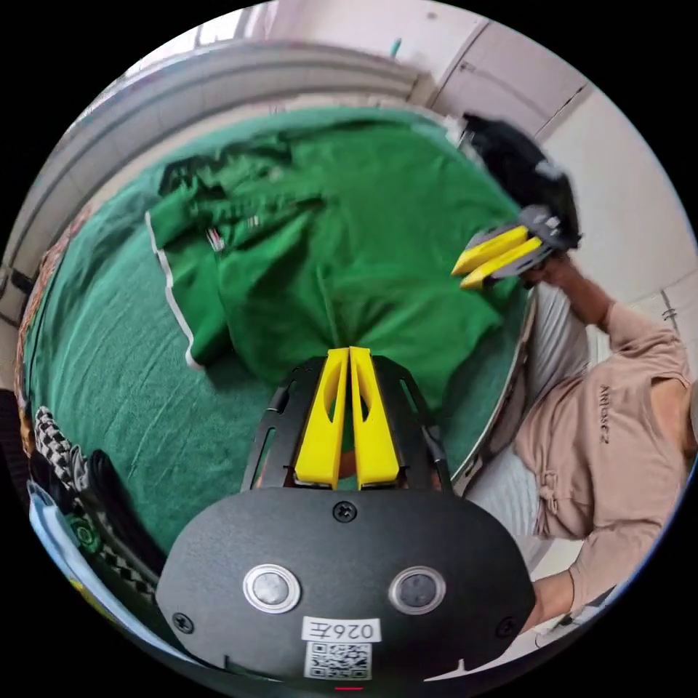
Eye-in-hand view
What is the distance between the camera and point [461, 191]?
Looking through the camera, point [461, 191] is about 0.383 m away.
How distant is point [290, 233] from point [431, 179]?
The actual distance between point [431, 179] and point [290, 233] is close to 0.399 m.
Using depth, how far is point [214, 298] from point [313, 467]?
A string stretched from point [214, 298] to point [313, 467] would measure 0.229 m.
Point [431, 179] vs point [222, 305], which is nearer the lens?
Looking at point [431, 179] and point [222, 305], the camera sits closer to point [222, 305].
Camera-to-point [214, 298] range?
Seen from the camera, point [214, 298] lies at a depth of 0.202 m.
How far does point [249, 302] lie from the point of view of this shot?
Point [249, 302] lies at roughly 0.195 m from the camera.
